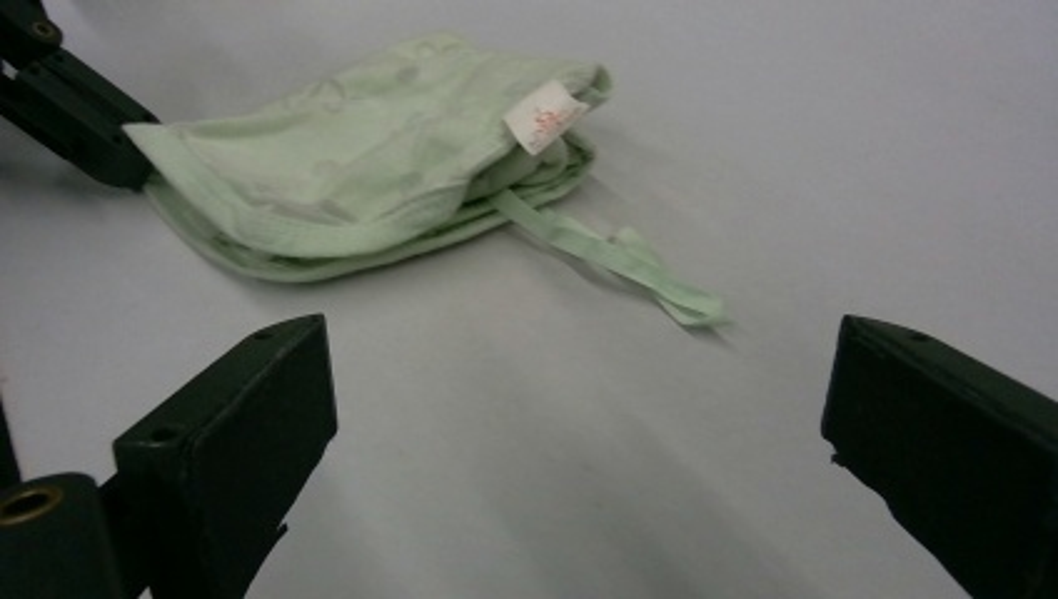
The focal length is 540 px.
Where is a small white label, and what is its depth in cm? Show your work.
Position in the image: (550, 111)
Opposite edges: (518, 137), (568, 95)
Span in the image = √((568 − 518)² + (137 − 95)²) = 65 px
Physical span ≈ 1.9 cm
Depth = focal length × physical span / span in the image = 540 × 1.9 / 65 = 15.8 cm
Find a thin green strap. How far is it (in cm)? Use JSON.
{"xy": [627, 255], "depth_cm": 17.4}
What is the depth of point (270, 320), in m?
0.162
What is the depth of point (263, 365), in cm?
7.2
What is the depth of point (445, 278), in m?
0.172
